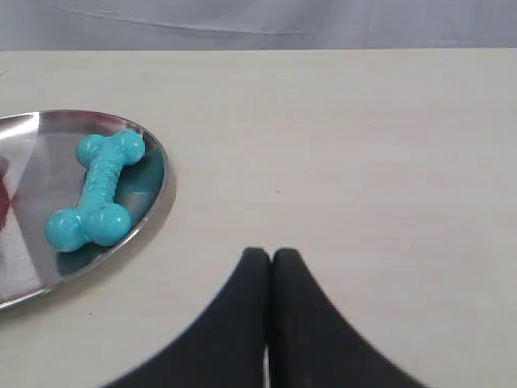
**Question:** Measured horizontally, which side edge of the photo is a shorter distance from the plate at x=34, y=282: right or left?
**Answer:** Left.

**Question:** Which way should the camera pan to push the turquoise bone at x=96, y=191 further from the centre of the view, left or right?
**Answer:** Right.

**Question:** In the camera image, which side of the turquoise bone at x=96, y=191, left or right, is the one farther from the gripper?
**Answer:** Left.

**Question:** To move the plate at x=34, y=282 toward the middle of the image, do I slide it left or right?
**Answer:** Right.

